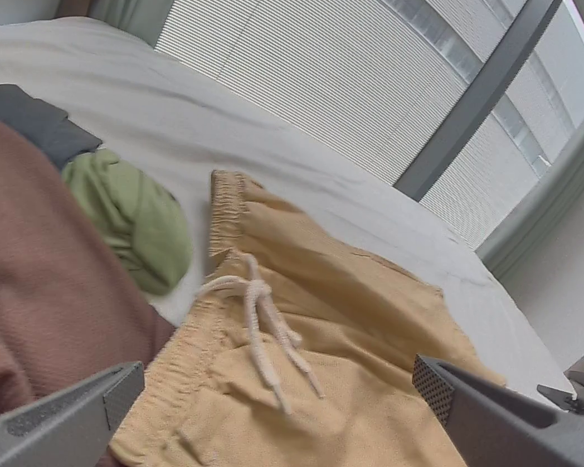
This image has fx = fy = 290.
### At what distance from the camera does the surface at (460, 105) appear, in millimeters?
Estimated at 1236 mm.

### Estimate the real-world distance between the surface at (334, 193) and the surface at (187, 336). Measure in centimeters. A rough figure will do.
Just about 51 cm.

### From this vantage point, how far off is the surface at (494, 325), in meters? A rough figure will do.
I'd estimate 0.61 m.

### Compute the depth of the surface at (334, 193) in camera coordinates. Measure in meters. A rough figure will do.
Around 0.63 m.

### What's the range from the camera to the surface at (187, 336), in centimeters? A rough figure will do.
About 17 cm from the camera.

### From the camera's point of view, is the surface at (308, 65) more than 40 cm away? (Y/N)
Y

